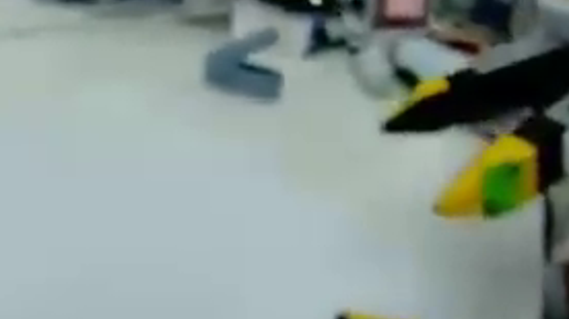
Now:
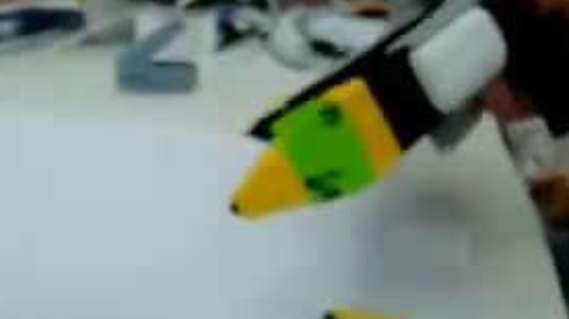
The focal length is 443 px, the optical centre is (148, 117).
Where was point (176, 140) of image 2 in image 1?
[245, 154]
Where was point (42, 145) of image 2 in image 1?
[124, 131]
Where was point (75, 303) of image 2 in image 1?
[126, 299]
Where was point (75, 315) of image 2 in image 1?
[124, 310]
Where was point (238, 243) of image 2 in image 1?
[273, 275]
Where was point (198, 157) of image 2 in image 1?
[262, 177]
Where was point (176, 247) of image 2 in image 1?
[220, 266]
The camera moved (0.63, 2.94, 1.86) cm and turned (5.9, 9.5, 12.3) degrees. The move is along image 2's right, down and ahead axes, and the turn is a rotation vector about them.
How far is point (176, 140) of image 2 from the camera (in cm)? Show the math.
Same point in image 1: (245, 154)
Lens distortion: small
Corrected for the turn = (245, 154) rotated by (-5.9, -9.5, -12.3) degrees = (182, 185)
Parallax in y = 185 - 140 = 45 px
Pixels from centre = 185 - 117 = 68 px
Depth = (focal length × move down - pixels from centre × move ahead) / parallax = (443 × 2.94 - 68 × 1.86) / 45 = (1302.42 - 126.48) / 45 = 1175.94 / 45 = 26.1 cm
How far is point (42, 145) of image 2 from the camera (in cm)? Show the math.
Same point in image 1: (124, 131)
Lens distortion: small
Corrected for the turn = (124, 131) rotated by (-5.9, -9.5, -12.3) degrees = (58, 191)
Parallax in y = 191 - 145 = 46 px
Pixels from centre = 191 - 117 = 74 px
Depth = (focal length × move down - pixels from centre × move ahead) / parallax = (443 × 2.94 - 74 × 1.86) / 46 = (1302.42 - 137.64) / 46 = 1164.78 / 46 = 25.3 cm
